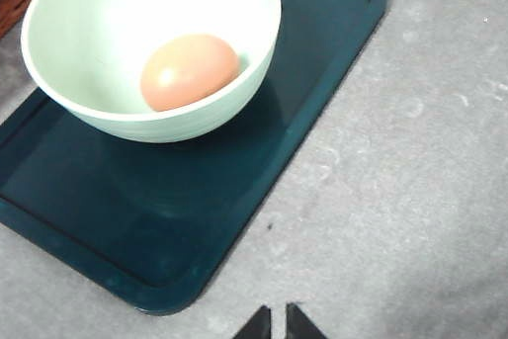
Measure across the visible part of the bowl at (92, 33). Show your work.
True span ~ 12.1 cm
Opposite edges: (24, 59), (270, 59)
Span in pixels = 270 - 24 = 246 px
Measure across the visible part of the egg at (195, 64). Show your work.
True span ~ 5.7 cm
Opposite edges: (141, 89), (233, 48)
Span in pixels = sqrt((233 - 141)**2 + (89 - 48)**2) = 101 px
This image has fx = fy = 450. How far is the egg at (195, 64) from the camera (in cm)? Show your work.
Depth = focal length * true span / span in pixels = 450 * 5.7 / 101 = 25.4 cm
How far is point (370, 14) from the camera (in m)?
0.299
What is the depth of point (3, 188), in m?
0.260
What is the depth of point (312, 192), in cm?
25.7
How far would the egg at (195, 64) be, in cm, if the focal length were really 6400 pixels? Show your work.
Depth = focal length * true span / span in pixels = 6400 * 5.7 / 101 = 361.2 cm
